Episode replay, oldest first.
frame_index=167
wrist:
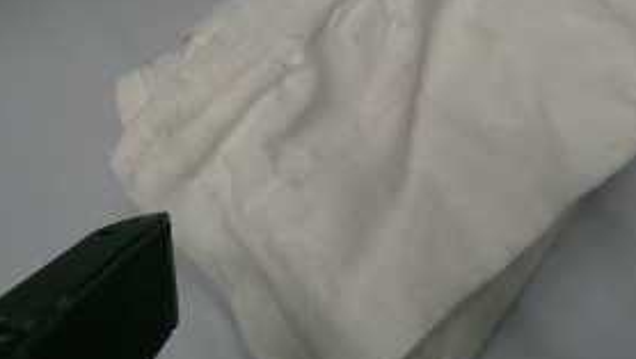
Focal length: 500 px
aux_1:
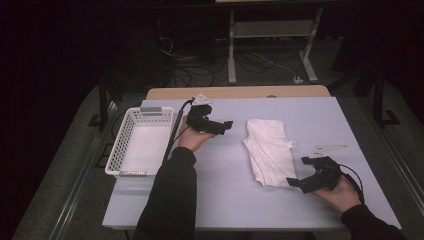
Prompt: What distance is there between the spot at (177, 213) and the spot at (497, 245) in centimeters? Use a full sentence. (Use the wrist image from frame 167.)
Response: From the spot at (177, 213) to the spot at (497, 245) it is 8.1 cm.

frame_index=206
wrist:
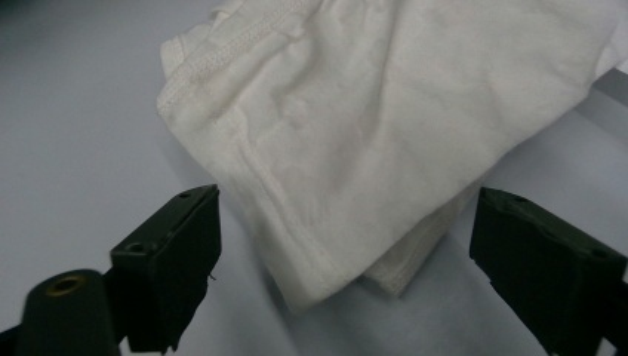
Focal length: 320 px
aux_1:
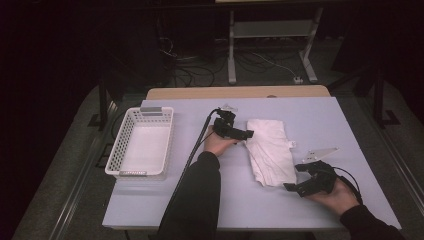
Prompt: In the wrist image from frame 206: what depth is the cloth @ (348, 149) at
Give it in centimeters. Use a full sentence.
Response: The scene depth at the cloth @ (348, 149) is 10.6 cm.

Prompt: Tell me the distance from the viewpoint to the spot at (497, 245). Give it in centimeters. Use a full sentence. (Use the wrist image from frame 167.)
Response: The camera sees the spot at (497, 245) at a depth of 11.1 cm.

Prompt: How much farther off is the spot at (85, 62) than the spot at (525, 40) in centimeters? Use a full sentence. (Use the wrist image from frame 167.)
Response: The spot at (85, 62) is more remote from the camera than the spot at (525, 40) by 6.0 cm.

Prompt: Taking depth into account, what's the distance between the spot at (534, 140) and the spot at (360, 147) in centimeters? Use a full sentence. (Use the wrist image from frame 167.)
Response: The distance of the spot at (534, 140) from the spot at (360, 147) is about 4.5 cm.

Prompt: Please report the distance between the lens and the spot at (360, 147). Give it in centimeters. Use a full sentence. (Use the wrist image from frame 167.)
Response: The distance between the lens and the spot at (360, 147) is 13.5 cm.

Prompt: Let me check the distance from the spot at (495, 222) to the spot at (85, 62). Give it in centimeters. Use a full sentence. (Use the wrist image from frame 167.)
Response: The spot at (85, 62) lies at a distance from the spot at (495, 222) of about 17.0 cm.

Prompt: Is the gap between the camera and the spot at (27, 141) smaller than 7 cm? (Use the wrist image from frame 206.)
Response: no

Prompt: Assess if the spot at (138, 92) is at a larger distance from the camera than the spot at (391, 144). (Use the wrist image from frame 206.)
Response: yes

